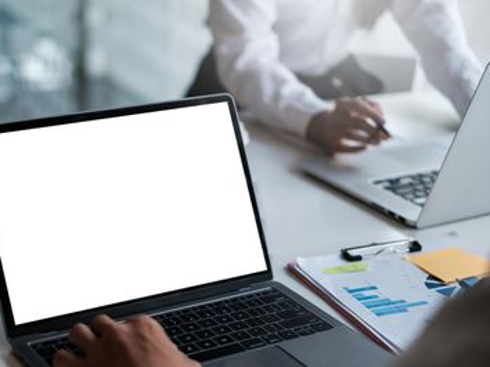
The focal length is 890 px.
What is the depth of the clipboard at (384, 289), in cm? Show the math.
Endpoints: (295, 259), (403, 350)
True size ~ 20.0 cm
Apparent size = sqrt((403 - 295)**2 + (350 - 259)**2) = 141 px
Distance from the camera = focal length * true size / apparent size = 890 * 20.0 / 141 = 126.2 cm
